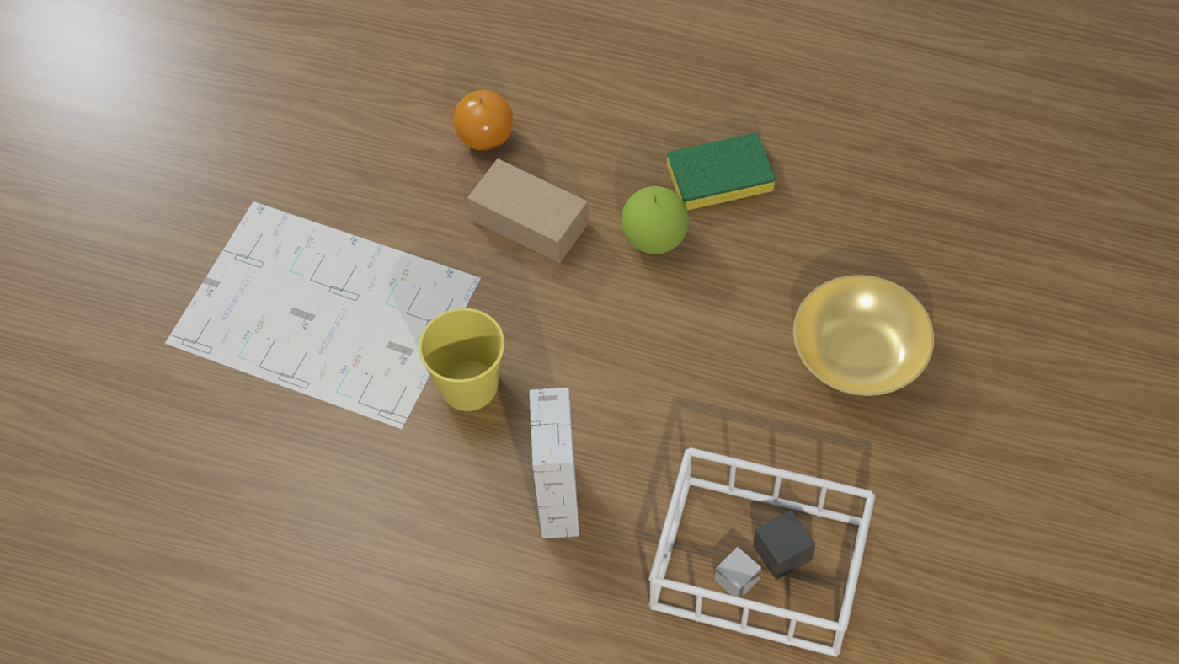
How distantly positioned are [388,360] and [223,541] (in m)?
0.27

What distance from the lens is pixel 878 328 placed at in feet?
6.02

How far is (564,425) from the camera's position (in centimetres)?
159.2

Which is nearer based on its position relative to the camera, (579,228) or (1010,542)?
(1010,542)

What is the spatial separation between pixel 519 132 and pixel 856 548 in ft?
2.17

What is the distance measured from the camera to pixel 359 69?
80.86 inches

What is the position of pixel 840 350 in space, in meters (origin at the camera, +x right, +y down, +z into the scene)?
(0.278, 0.020, 1.822)

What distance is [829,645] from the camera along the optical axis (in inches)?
65.00

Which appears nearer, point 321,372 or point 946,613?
point 946,613

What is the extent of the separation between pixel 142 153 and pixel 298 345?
1.141 ft

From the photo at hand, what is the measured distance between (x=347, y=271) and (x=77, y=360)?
31.7cm

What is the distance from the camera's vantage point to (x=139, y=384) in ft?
6.00

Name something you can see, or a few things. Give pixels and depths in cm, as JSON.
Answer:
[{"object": "cup", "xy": [463, 356], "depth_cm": 182.2}, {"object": "block", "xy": [738, 573], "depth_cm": 165.9}]

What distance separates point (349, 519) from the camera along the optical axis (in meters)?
1.74

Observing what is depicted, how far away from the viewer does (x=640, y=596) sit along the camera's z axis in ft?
5.52

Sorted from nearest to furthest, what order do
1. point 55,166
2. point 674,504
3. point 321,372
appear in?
point 674,504 < point 321,372 < point 55,166

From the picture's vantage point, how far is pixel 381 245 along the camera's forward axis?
6.285ft

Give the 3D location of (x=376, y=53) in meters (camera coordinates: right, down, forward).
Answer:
(-0.268, -0.350, 2.067)
